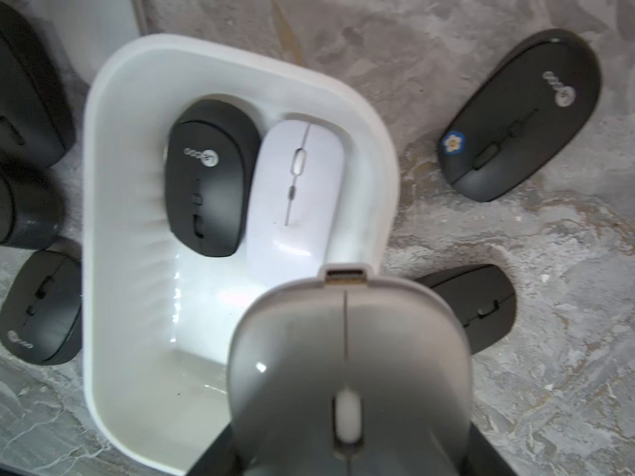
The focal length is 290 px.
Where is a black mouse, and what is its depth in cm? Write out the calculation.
Position in the image: (522, 116)
Edge pixels: (483, 84), (560, 149)
Size in the image = sqrt((560 - 483)^2 + (149 - 84)^2) = 101 px
True size: about 5.6 cm
Distance = focal length * true size / size in the image = 290 * 5.6 / 101 = 16.1 cm
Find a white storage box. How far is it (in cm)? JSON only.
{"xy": [167, 299], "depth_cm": 22.5}
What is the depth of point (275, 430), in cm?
6.3
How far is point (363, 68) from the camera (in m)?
0.188
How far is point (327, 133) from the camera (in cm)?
17.4
